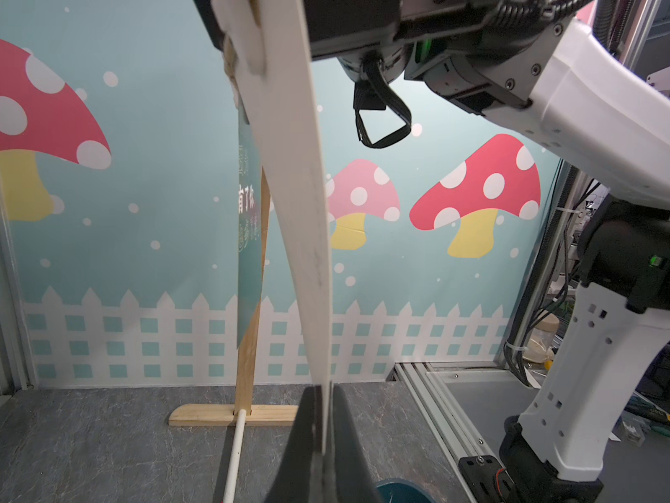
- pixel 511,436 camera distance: 38 centimetres
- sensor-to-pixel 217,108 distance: 42 centimetres
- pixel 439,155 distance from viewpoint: 52 centimetres
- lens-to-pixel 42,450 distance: 38 centimetres
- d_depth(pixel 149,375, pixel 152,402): 7 centimetres
